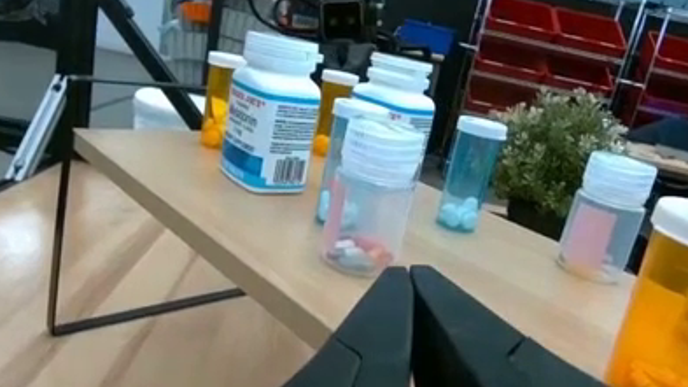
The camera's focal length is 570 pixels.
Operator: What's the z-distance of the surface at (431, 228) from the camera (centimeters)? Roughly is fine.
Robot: It's about 31 centimeters away.
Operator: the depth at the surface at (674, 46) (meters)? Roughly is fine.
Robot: Somewhere near 4.31 meters.
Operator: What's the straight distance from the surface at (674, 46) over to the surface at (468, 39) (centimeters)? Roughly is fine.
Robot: Looks like 163 centimeters.
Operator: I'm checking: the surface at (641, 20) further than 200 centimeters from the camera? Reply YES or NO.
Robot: YES.
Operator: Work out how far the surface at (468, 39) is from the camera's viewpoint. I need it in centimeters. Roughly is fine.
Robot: Its depth is about 425 centimeters.
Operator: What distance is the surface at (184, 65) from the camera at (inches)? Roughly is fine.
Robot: It's roughly 107 inches from the lens.
